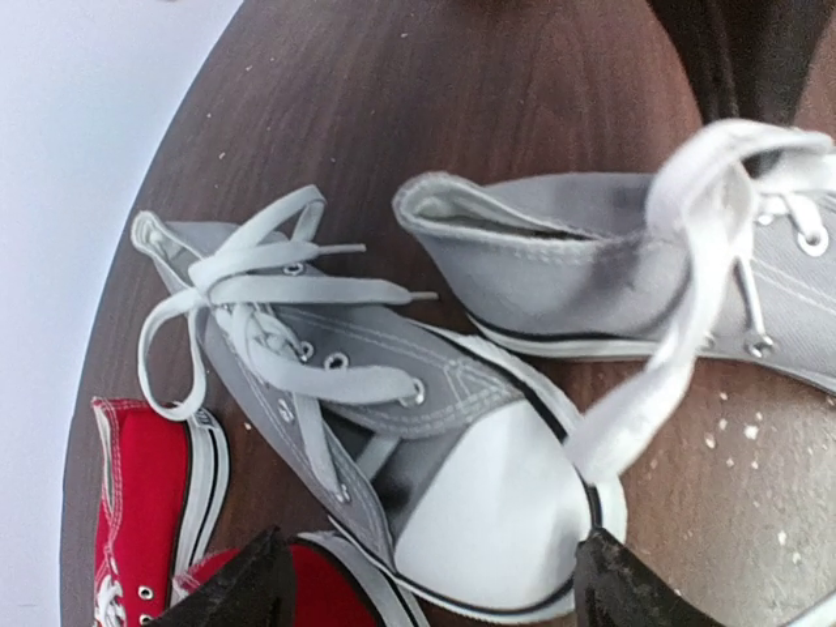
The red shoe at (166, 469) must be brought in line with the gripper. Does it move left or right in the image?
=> right
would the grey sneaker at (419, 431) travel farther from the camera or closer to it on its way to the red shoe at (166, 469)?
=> farther
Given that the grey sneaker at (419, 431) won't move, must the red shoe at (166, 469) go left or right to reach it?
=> right
